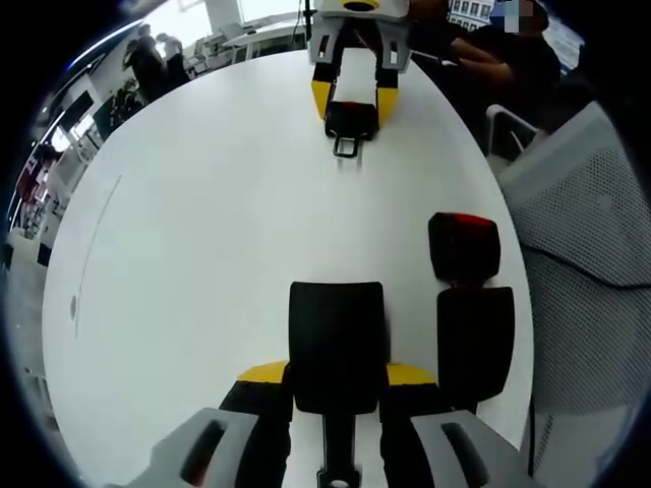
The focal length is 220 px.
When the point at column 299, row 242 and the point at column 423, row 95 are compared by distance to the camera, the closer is the point at column 299, row 242.
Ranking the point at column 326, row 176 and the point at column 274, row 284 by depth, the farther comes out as the point at column 326, row 176.
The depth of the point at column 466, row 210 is 0.157 m.
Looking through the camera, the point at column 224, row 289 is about 0.140 m away.
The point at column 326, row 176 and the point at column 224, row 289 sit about 0.120 m from each other.
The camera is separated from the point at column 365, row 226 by 0.153 m.
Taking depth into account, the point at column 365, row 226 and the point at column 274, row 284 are 0.076 m apart.
